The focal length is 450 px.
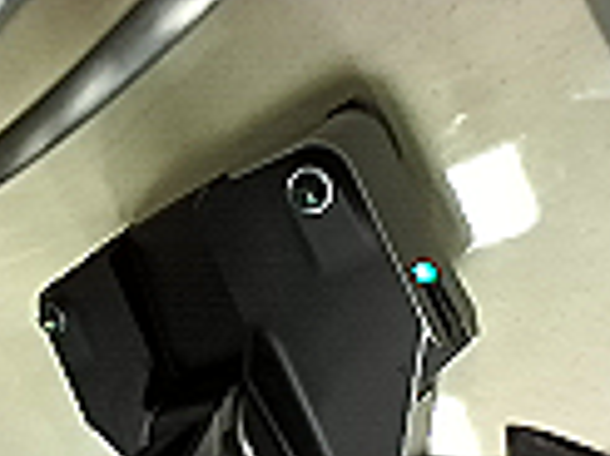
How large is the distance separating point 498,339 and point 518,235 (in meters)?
0.194

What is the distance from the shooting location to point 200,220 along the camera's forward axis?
0.594m

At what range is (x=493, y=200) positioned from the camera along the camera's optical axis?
71.4 centimetres

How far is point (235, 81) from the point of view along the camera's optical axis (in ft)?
2.658

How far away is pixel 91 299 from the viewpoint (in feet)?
2.371

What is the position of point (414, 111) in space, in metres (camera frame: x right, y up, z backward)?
(0.173, 0.186, -0.715)

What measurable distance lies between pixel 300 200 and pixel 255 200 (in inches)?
2.63

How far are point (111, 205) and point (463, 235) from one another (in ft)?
2.470

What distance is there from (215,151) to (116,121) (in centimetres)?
24.1

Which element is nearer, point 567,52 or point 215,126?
point 567,52

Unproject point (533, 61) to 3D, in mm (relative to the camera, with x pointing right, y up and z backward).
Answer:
(325, 237, -641)

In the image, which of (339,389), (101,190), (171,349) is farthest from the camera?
(101,190)

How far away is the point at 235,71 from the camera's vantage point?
0.804 meters

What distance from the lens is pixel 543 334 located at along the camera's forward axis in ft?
2.470

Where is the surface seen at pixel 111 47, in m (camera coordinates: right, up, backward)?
(-0.093, 0.087, -0.215)

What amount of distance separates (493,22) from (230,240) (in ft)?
1.589

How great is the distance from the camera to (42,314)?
759 millimetres

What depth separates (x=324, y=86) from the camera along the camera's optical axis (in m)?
0.754

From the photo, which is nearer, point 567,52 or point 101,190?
point 567,52

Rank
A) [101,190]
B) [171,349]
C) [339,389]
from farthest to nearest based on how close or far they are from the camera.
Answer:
[101,190] → [171,349] → [339,389]

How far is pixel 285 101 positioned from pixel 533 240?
47.0 centimetres

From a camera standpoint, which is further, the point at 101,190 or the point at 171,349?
the point at 101,190

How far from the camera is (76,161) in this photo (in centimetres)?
100.8
